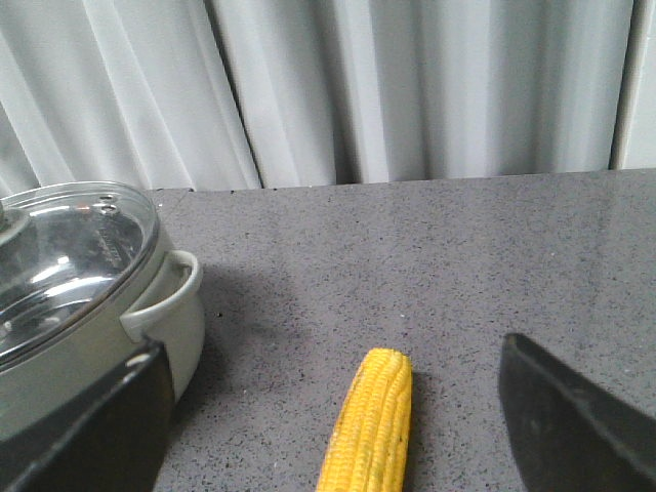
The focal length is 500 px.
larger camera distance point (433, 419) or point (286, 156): point (286, 156)
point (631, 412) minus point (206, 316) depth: -16.5 inches
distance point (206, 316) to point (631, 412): 18.0 inches
